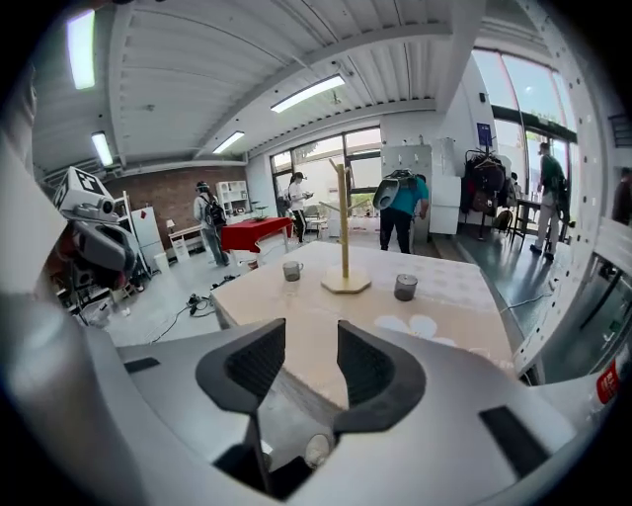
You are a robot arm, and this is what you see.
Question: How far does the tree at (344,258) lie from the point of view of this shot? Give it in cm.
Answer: 43.7 cm

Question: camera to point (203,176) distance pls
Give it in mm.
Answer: 3650 mm

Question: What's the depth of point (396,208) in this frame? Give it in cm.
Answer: 177.3 cm

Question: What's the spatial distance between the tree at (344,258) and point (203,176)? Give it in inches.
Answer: 204.4 in

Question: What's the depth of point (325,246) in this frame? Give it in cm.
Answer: 77.8 cm

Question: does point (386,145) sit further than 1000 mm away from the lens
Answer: yes

